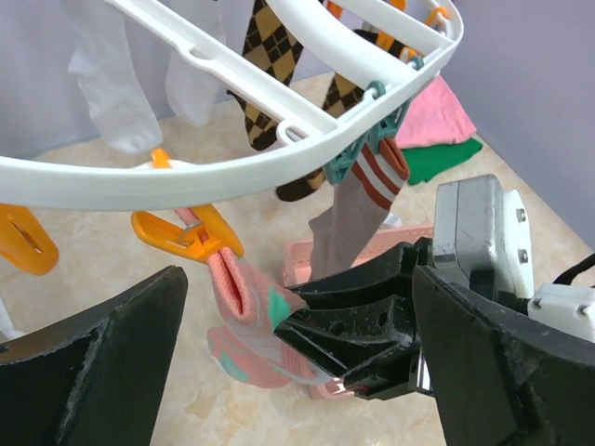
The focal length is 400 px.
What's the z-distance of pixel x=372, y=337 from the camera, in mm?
197 mm

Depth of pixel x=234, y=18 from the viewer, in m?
0.650 m

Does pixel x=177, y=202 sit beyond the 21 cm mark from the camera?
No

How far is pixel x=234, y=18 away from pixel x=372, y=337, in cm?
61.4 cm

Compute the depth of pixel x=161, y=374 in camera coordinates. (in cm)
12.3 cm

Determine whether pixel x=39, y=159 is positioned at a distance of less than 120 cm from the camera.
Yes

